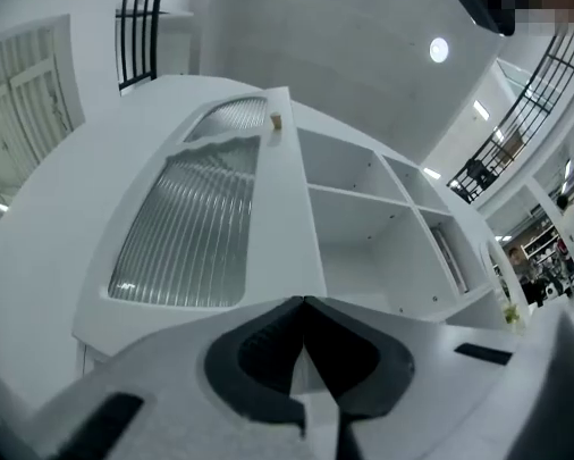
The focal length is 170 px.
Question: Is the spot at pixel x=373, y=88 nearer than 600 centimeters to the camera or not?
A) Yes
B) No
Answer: A

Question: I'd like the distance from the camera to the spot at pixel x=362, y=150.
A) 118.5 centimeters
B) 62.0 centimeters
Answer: B

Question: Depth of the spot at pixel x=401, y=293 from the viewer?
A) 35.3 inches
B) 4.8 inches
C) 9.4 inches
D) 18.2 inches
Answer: D

